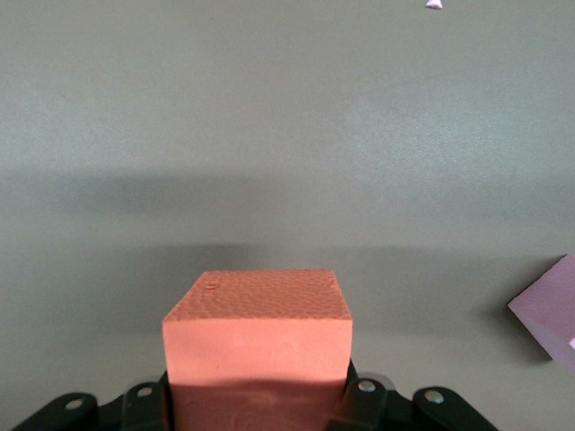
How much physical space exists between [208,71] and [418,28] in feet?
0.479

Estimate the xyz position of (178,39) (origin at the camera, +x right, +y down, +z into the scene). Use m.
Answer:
(-0.075, -0.121, 0.248)

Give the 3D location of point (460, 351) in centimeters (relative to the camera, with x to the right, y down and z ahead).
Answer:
(13.5, 10.6, 27.8)

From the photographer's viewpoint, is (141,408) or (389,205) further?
(389,205)

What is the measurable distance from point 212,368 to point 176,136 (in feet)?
0.620

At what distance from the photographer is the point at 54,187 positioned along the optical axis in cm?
26.4

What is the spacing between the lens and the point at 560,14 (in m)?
0.242

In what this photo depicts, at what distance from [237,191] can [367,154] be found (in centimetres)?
9.7

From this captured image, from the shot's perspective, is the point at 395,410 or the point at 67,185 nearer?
the point at 395,410

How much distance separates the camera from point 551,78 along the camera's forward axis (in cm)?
24.8

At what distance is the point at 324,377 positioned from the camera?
11.0 centimetres

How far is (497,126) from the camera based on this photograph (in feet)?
0.830

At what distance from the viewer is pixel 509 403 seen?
0.930 ft

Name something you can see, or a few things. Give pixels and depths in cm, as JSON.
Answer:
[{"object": "orange block", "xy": [256, 321], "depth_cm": 10.7}]

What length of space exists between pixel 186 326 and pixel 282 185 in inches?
6.52

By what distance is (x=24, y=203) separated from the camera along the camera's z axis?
0.872ft

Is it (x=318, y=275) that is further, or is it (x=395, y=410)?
(x=318, y=275)

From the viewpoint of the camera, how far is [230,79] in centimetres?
25.1
